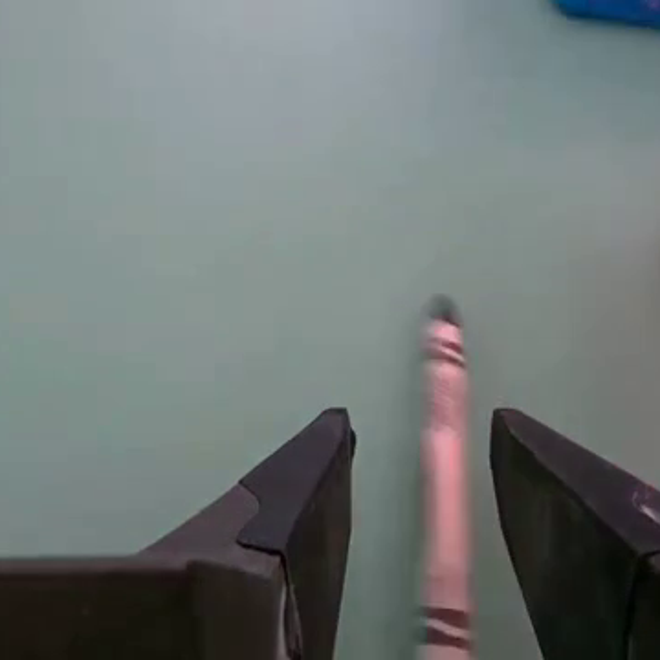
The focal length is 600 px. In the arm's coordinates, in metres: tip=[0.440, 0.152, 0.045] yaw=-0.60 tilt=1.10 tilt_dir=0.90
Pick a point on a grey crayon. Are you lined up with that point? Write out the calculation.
Grey crayon: at (442, 479)
Where the gripper would land, going straight down: (381, 547)
Offset right in the picture ≈ 0.015 m
Offset up in the picture ≈ 0.017 m
Picture right, in the arm's axes = (cos(yaw), sin(yaw)) = (cos(-0.60), sin(-0.60)) = (0.825, -0.565)
Picture up, in the arm's axes = (-sin(yaw), cos(yaw)) = (0.565, 0.825)
Move = offset right × picture right + offset up × picture up = 0.015 × (0.825, -0.565) + 0.017 × (0.565, 0.825) = (0.022, 0.006) m
Goal = tip + move = (0.440, 0.152) + (0.022, 0.006) = (0.462, 0.158) m
Length of the move = √(0.022² + 0.006²) = 0.023 m
Lined up (within 0.02 m)? 0.023 ≥ 0.02, so no
